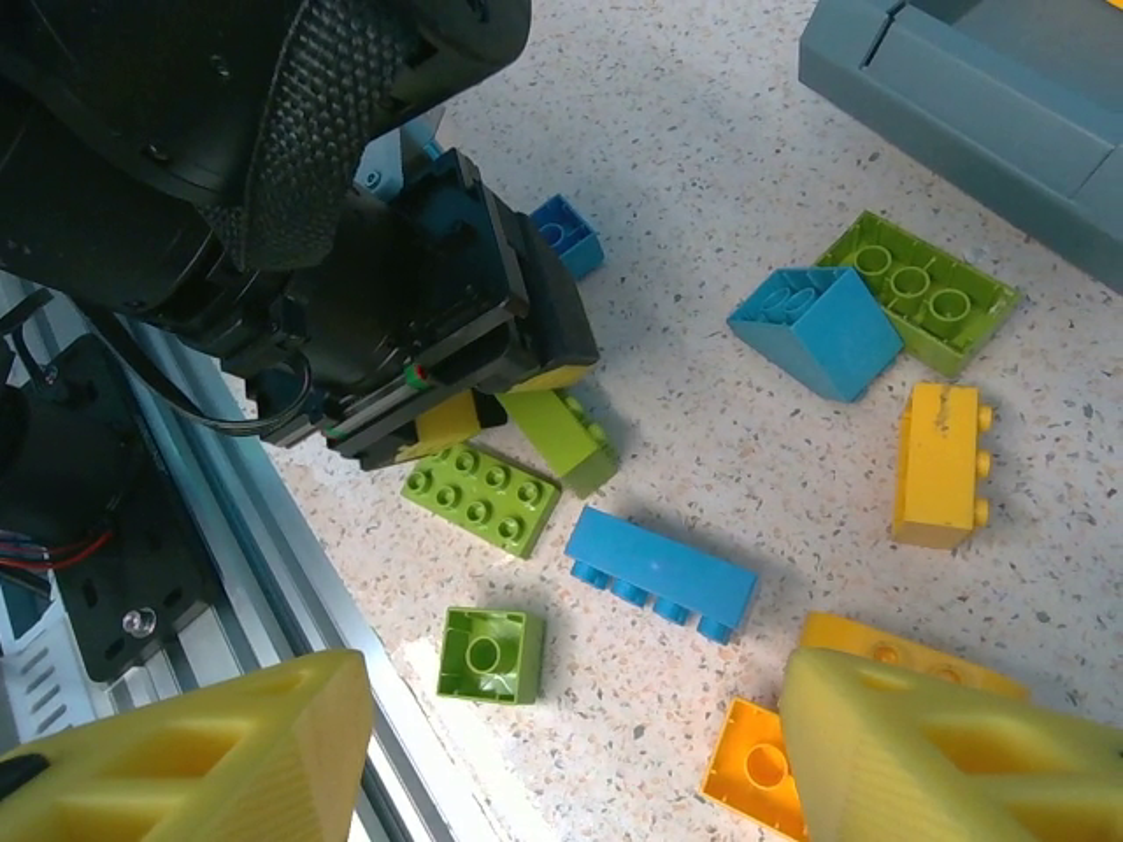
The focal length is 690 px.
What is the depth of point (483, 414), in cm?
27.6
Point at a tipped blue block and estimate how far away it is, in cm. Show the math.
Position in the image: (816, 330)
Edge pixels: (781, 369), (863, 282)
Apparent size = sqrt((863 - 781)^2 + (369 - 282)^2) = 120 px
Actual size ≈ 4.3 cm
Depth = focal length * actual size / apparent size = 690 * 4.3 / 120 = 24.7 cm
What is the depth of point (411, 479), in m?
0.291
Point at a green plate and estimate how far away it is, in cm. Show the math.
Position in the image: (474, 497)
Edge pixels: (463, 527), (499, 454)
Apparent size = sqrt((499 - 463)^2 + (527 - 454)^2) = 81 px
Actual size ≈ 3.3 cm
Depth = focal length * actual size / apparent size = 690 * 3.3 / 81 = 28.1 cm
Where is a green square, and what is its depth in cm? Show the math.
Position in the image: (488, 653)
Edge pixels: (440, 651), (541, 660)
Apparent size = sqrt((541 - 440)^2 + (660 - 651)^2) = 101 px
Actual size ≈ 3.7 cm
Depth = focal length * actual size / apparent size = 690 * 3.7 / 101 = 25.3 cm
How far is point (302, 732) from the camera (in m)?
0.071
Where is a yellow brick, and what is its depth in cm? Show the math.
Position in the image: (939, 465)
Edge pixels: (937, 548), (952, 384)
Apparent size = sqrt((952 - 937)^2 + (548 - 384)^2) = 165 px
Actual size ≈ 5.4 cm
Depth = focal length * actual size / apparent size = 690 * 5.4 / 165 = 22.6 cm
